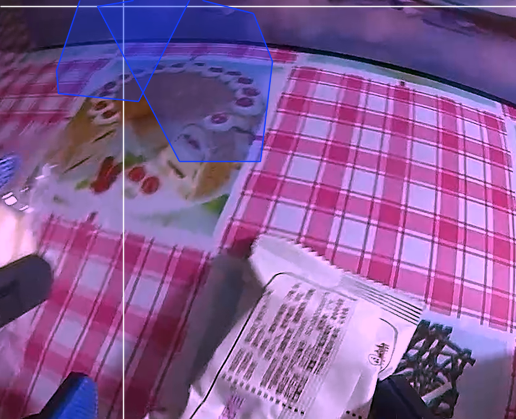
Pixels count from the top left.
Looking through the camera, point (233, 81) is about eight inches away.
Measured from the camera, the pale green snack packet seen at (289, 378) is four inches away.
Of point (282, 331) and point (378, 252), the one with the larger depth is point (378, 252).
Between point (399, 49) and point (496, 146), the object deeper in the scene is point (399, 49).
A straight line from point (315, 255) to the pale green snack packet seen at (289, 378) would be two inches long.
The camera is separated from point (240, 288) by five inches.
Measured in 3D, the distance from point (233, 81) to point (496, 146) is six inches.
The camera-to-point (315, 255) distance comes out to five inches.
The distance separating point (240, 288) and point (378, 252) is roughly two inches.
